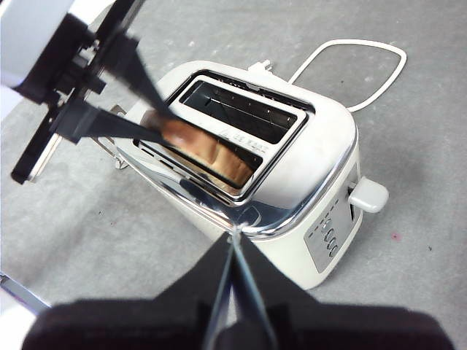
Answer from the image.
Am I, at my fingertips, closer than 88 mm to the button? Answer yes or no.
No.
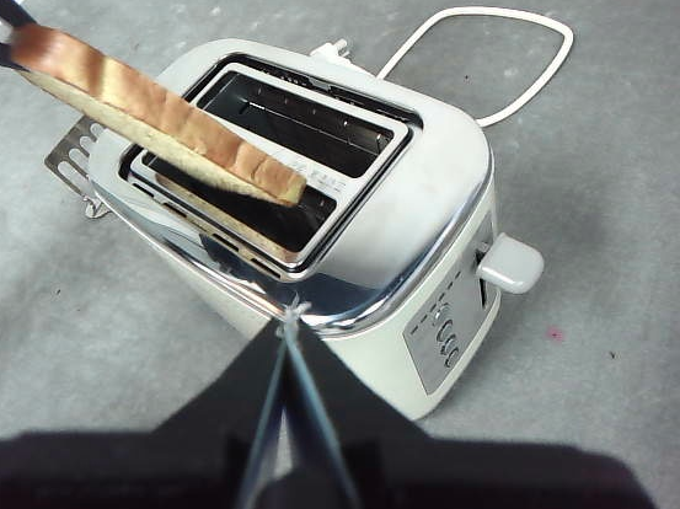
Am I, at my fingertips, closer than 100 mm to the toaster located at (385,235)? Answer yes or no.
No.
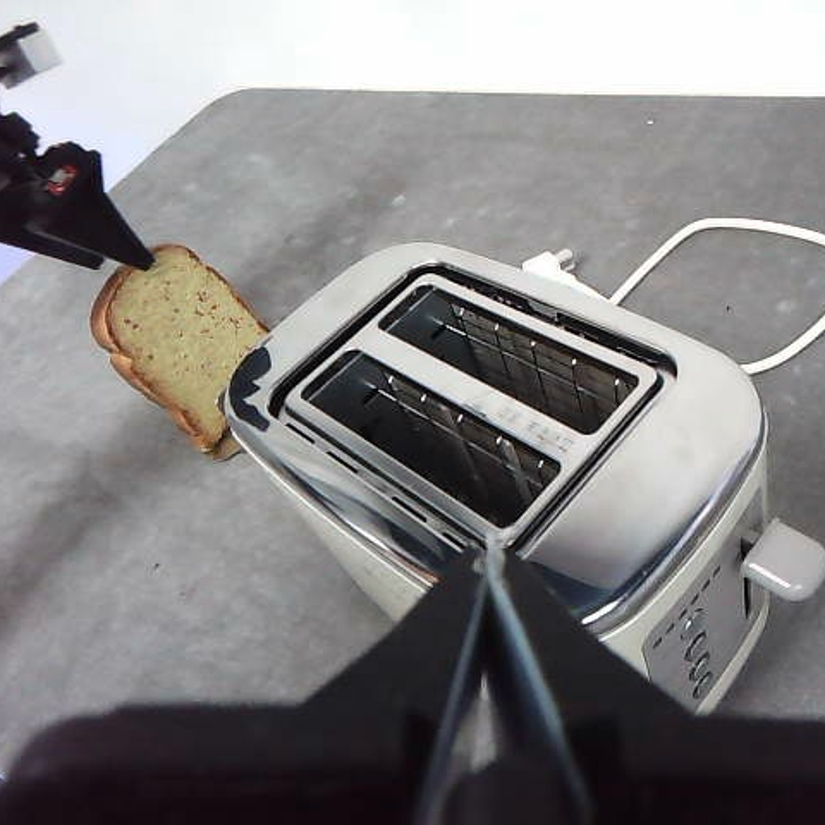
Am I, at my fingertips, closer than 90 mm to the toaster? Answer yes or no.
No.
